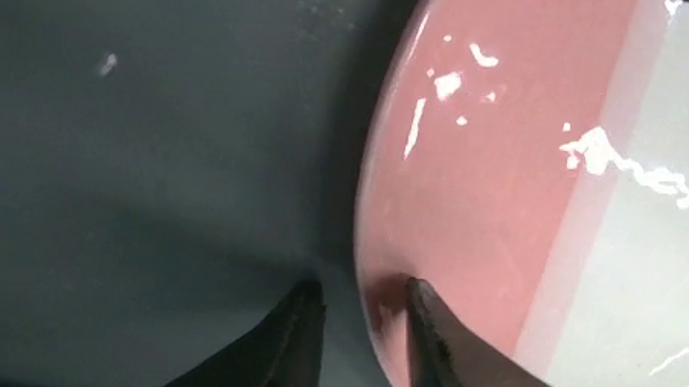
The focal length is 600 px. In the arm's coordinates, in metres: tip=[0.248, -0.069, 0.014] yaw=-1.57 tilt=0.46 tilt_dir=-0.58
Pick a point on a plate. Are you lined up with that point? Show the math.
Plate: at (602, 156)
Where the gripper would land: (362, 295)
Gap right in the image ≈ 0.062 m
Gap up in the image ≈ 0.031 m
Image right, in the arm's axes = (cos(yaw), sin(yaw)) = (cos(-1.57), sin(-1.57)) = (0.001, -1.000)
Image up, in the arm's axes = (-sin(yaw), cos(yaw)) = (1.000, 0.001)
Move = gap right × image right + gap up × image up = 0.062 × (0.001, -1.000) + 0.031 × (1.000, 0.001) = (0.031, -0.062) m
Goal = tip + move = (0.248, -0.069) + (0.031, -0.062) = (0.279, -0.131) m
Length of the move = √(0.031² + (-0.062)²) = 0.069 m
Lined up (within 0.02 m)? 0.069 ≥ 0.02, so no
